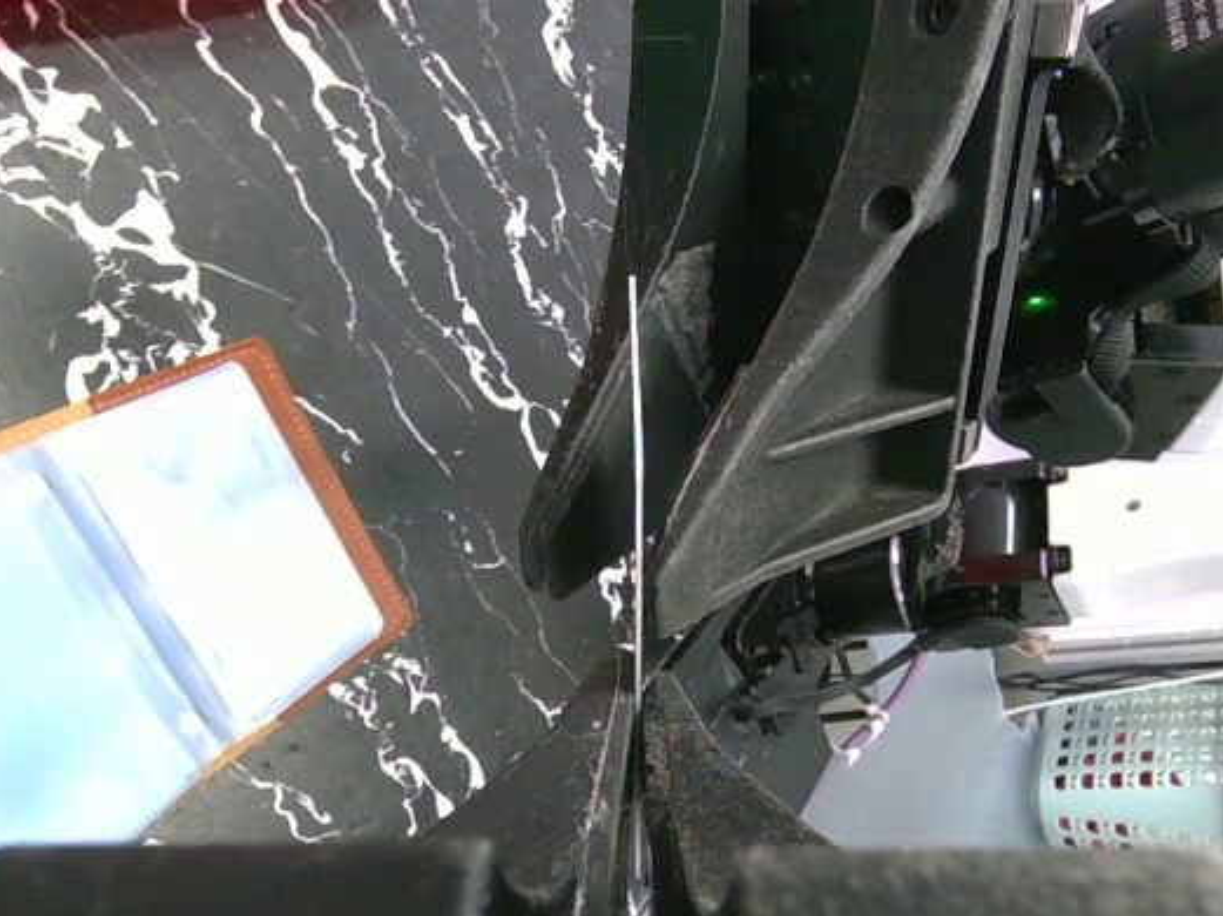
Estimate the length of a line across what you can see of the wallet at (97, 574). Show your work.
Real span ≈ 10.2 cm
Opposite edges: (40, 417), (178, 795)
Span in the image = sqrt((178 - 40)^2 + (795 - 417)^2) = 402 px
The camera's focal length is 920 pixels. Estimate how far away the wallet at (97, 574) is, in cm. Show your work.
Depth = focal length * real span / span in the image = 920 * 10.2 / 402 = 23.3 cm
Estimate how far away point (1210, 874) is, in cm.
3.3
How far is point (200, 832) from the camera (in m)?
0.253
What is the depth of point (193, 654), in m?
0.249
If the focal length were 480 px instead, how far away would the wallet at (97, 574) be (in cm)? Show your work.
Depth = focal length * real span / span in the image = 480 * 10.2 / 402 = 12.2 cm
